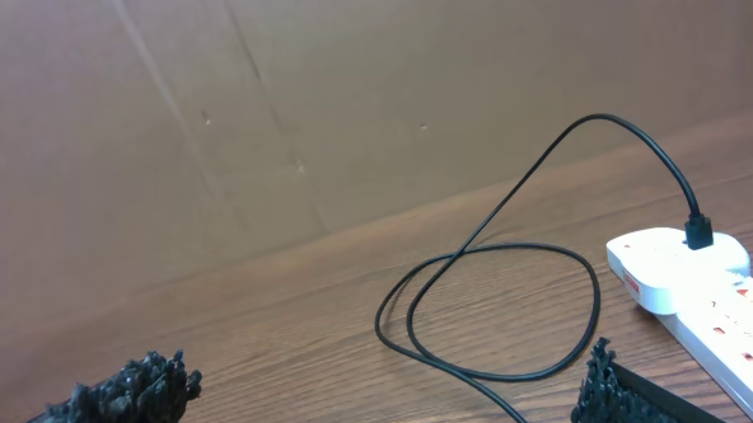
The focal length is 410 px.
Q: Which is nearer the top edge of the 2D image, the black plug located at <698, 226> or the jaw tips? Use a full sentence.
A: The black plug located at <698, 226> is closer to the top edge than the jaw tips.
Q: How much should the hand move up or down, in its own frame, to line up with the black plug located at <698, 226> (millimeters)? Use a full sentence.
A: The TCP, moving up or down in the gripper's own frame to center on the black plug located at <698, 226>, needs to go 40 millimeters down.
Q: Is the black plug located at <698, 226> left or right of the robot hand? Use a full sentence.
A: The black plug located at <698, 226> is positioned to the gripper's right.
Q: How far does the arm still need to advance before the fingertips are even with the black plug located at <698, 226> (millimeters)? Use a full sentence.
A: Along the tool axis, the black plug located at <698, 226> sits beyond the tool tip by 174 millimeters.
